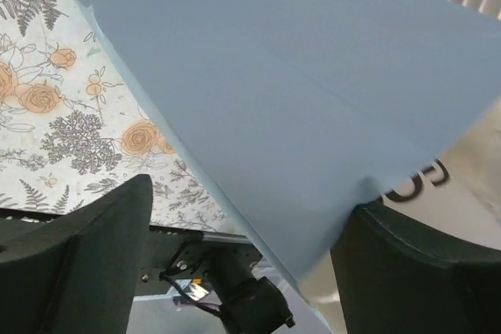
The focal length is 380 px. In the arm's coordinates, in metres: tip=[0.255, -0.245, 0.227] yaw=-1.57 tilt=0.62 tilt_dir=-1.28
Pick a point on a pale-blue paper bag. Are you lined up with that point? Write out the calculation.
Pale-blue paper bag: at (311, 75)
Where the gripper would land, going straight down: (81, 1)
Offset right in the image: about 0.036 m
Offset up in the image: about 0.032 m (measured in the arm's xy plane; from this camera angle, the point appears below the landing spot)
Image right, in the arm's axes = (cos(yaw), sin(yaw)) = (cos(-1.57), sin(-1.57)) = (0.001, -1.000)
Image up, in the arm's axes = (-sin(yaw), cos(yaw)) = (1.000, 0.001)
Move = offset right * image right + offset up * image up = 0.036 * (0.001, -1.000) + 0.032 * (1.000, 0.001) = (0.032, -0.036) m
Goal = tip + move = (0.255, -0.245) + (0.032, -0.036) = (0.287, -0.281) m
Length of the move = sqrt(0.032^2 + (-0.036)^2) = 0.048 m
Lined up (within 0.02 m)? 0.048 >= 0.02, so no
